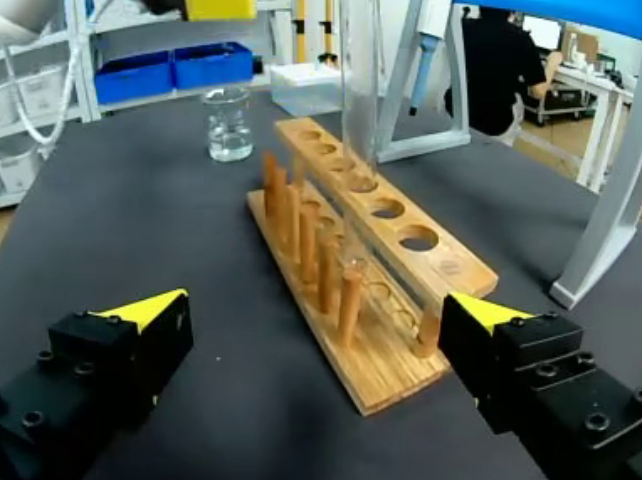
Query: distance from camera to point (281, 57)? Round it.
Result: That's 210 centimetres.
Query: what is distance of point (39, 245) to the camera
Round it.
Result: Approximately 29 centimetres.
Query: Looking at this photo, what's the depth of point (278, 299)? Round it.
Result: It's about 26 centimetres away.
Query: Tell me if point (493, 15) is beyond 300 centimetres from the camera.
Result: No.
